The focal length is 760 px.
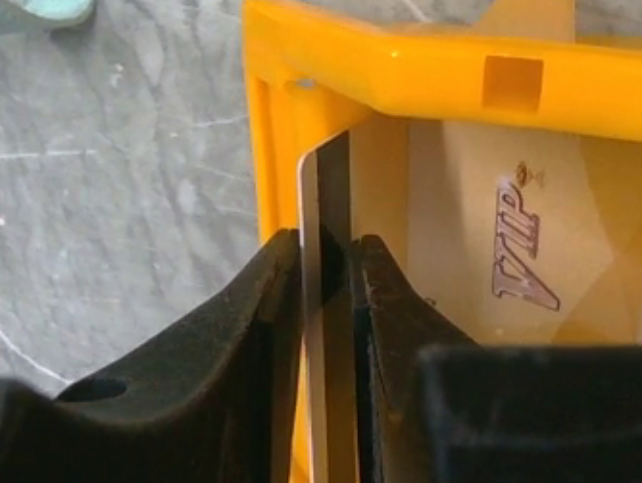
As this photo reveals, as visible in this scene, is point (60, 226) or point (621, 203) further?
point (60, 226)

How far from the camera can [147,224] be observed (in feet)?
0.699

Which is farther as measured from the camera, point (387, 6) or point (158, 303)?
point (158, 303)

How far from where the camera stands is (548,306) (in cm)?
17.2

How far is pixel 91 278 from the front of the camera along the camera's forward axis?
0.228 metres

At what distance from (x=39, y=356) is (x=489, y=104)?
0.195 m

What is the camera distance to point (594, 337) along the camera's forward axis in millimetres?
173

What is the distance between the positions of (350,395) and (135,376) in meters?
0.079

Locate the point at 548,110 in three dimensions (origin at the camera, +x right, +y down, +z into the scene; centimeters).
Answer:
(2.9, -1.7, 9.4)

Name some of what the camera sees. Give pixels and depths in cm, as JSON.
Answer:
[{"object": "credit card", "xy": [327, 203], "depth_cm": 14.0}]

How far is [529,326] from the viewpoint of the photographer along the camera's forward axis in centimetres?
17.6

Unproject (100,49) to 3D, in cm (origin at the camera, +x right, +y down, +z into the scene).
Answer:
(-5.7, -5.0, 19.3)

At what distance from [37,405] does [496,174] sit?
0.445 feet

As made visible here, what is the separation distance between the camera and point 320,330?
143mm

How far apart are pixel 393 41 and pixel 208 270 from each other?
0.411 ft

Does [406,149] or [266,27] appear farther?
[406,149]

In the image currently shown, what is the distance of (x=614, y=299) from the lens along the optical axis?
16.7cm

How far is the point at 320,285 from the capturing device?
140mm
